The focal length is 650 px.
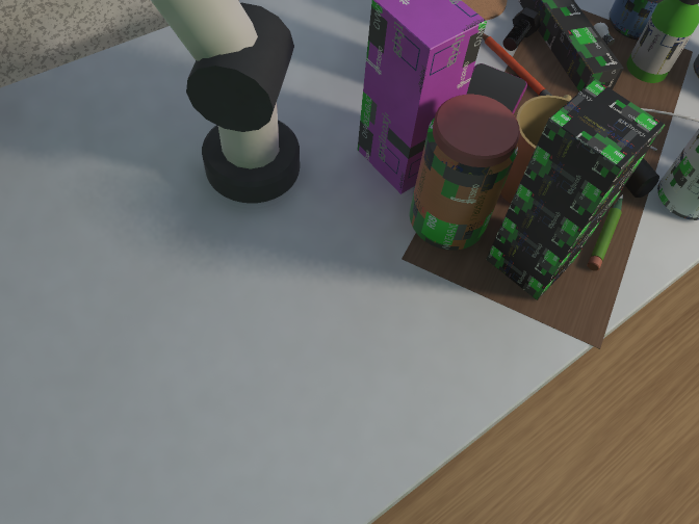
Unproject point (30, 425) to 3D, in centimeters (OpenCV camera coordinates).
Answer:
(-26.8, 13.8, 56.6)

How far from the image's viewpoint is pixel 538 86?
2.635 ft

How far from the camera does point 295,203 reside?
0.702 meters

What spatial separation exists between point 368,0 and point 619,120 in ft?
1.611

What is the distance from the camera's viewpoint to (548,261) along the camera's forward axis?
60.3 centimetres

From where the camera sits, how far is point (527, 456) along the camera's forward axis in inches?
57.62

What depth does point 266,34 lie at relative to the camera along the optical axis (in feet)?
1.906

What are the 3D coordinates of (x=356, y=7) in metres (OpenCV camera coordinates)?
(0.010, -0.341, 0.875)

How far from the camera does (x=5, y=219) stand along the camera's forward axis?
2.201ft

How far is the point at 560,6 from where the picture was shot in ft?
2.776

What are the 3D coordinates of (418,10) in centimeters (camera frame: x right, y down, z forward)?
(6.1, -22.0, 56.9)

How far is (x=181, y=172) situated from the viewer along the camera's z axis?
0.715 meters

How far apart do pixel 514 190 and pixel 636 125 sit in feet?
0.679

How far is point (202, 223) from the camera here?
2.238ft

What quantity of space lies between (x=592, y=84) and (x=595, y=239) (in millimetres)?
227
